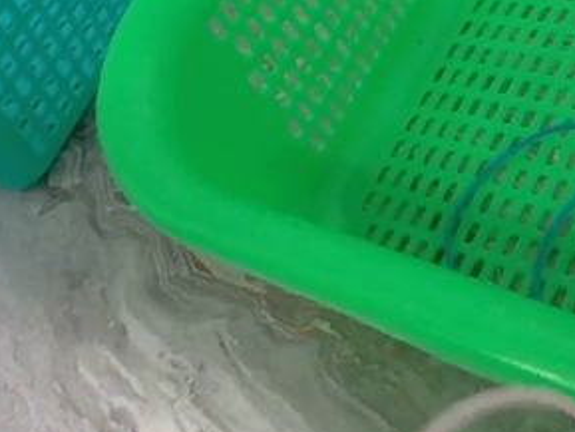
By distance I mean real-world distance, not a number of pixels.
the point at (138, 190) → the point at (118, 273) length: 12 centimeters
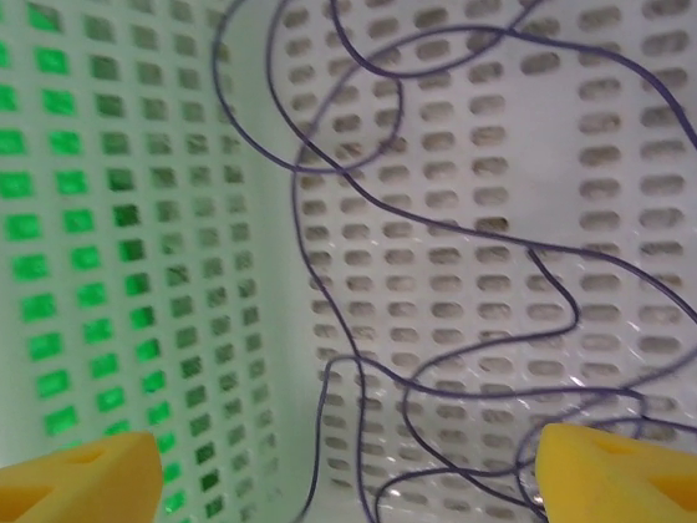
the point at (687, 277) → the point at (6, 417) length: 19 centimeters
